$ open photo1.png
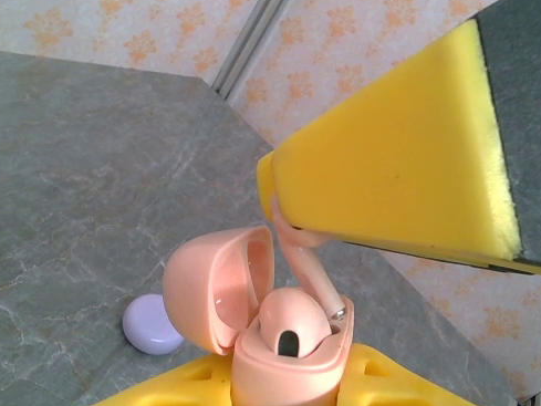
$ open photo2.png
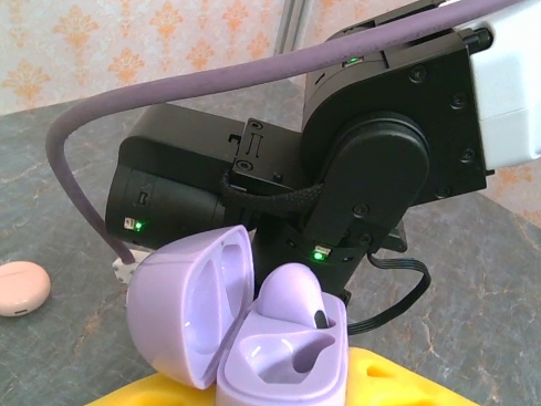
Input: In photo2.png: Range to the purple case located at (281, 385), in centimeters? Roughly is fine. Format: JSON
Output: {"value_cm": 6}
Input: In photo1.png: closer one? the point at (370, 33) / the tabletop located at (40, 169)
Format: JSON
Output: {"value": "tabletop located at (40, 169)"}
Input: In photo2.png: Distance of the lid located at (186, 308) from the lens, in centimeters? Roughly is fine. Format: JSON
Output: {"value_cm": 6}
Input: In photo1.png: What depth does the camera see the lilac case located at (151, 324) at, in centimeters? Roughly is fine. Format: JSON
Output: {"value_cm": 32}
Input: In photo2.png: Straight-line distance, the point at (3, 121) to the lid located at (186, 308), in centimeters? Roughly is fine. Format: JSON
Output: {"value_cm": 60}
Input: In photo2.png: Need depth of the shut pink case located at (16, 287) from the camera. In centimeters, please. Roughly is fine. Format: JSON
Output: {"value_cm": 35}
